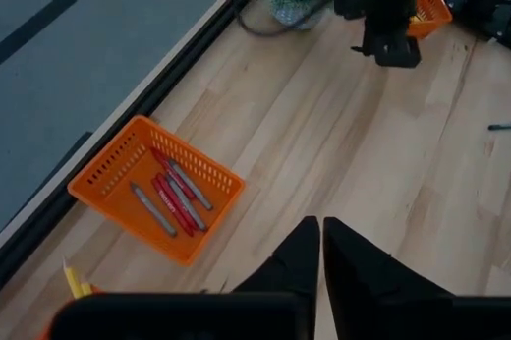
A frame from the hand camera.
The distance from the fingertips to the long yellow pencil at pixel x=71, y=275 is 29 centimeters.
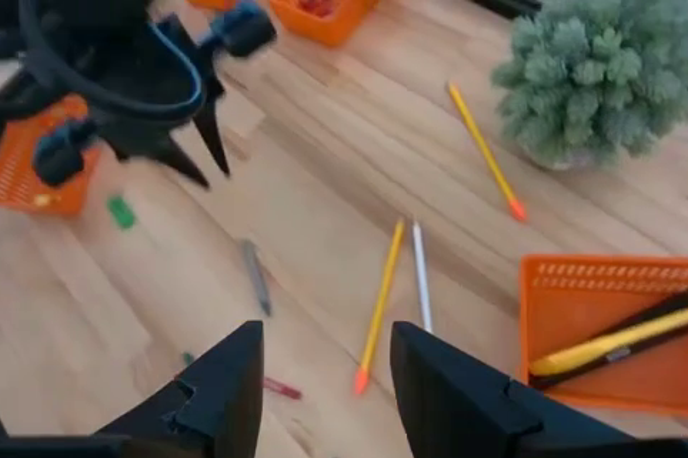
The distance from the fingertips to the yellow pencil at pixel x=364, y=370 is 33 centimeters.
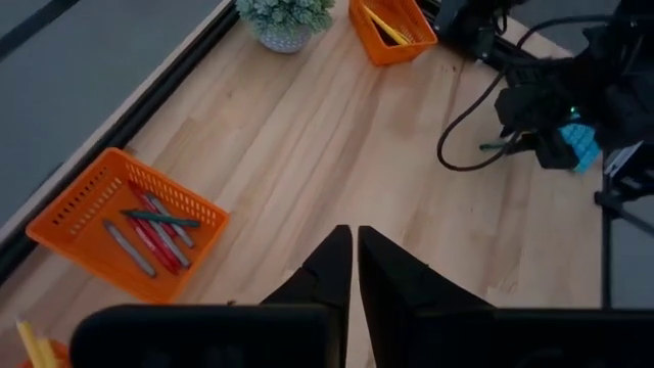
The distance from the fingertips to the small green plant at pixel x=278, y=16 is 43 centimeters.
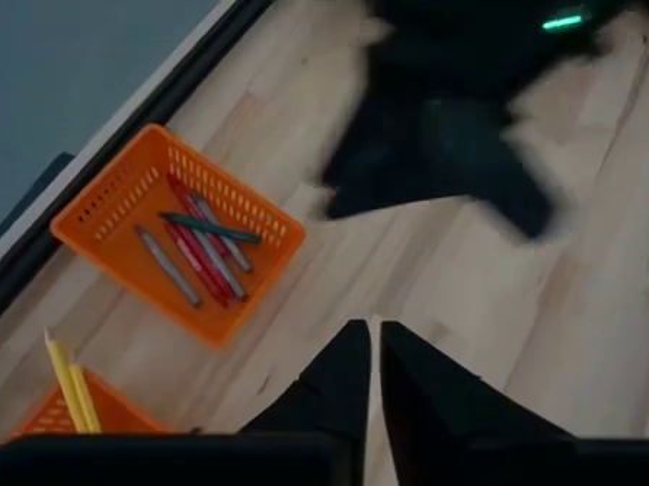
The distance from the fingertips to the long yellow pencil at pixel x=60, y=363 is 27 centimeters.
